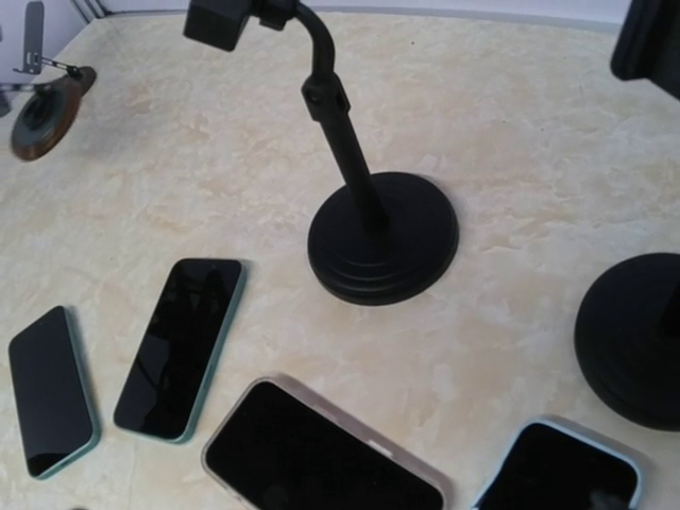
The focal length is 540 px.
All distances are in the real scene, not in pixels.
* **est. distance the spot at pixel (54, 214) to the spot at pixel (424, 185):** 40.6 cm
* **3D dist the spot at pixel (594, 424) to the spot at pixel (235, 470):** 21.7 cm
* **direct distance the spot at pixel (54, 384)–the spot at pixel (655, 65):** 44.9 cm
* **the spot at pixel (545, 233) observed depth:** 36.3 cm
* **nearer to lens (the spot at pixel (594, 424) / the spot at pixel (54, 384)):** the spot at pixel (594, 424)
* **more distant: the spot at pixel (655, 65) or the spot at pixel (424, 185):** the spot at pixel (424, 185)
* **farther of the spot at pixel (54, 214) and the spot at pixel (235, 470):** the spot at pixel (54, 214)
